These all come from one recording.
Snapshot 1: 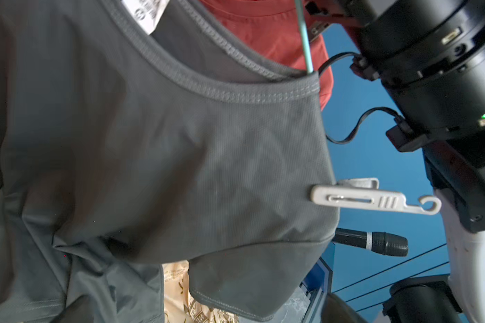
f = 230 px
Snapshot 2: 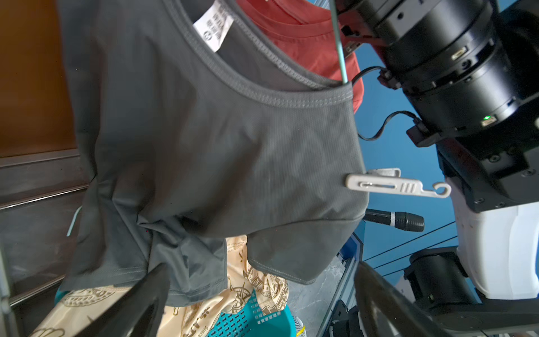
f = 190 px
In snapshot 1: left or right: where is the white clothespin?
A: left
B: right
B
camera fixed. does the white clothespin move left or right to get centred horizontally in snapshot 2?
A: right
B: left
B
